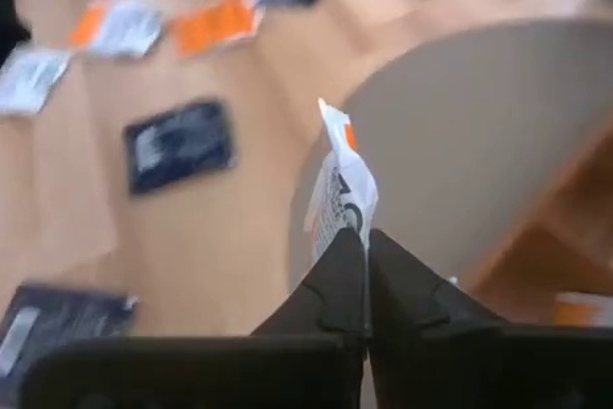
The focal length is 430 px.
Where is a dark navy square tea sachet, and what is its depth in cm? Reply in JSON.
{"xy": [180, 146], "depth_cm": 29.9}
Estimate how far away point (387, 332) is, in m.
0.076
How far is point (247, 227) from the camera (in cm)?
26.8
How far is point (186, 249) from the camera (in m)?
0.263
